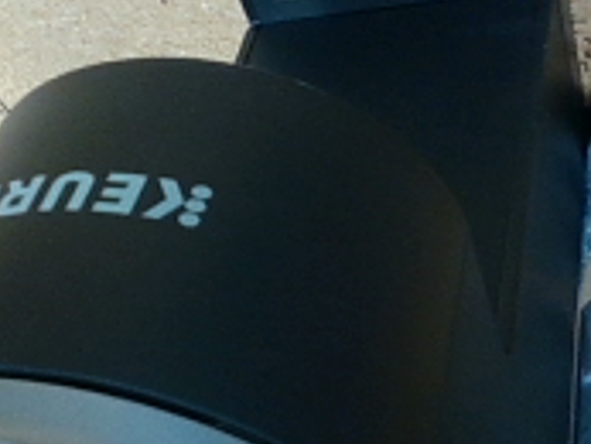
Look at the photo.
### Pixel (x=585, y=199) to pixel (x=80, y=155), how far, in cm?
25.7 centimeters

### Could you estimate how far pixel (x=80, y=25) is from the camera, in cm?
47.6 centimeters

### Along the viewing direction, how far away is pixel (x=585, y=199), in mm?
402 millimeters

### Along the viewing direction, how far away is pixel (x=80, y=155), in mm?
194 millimeters

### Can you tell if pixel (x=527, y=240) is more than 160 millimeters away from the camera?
yep

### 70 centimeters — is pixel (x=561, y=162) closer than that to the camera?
yep

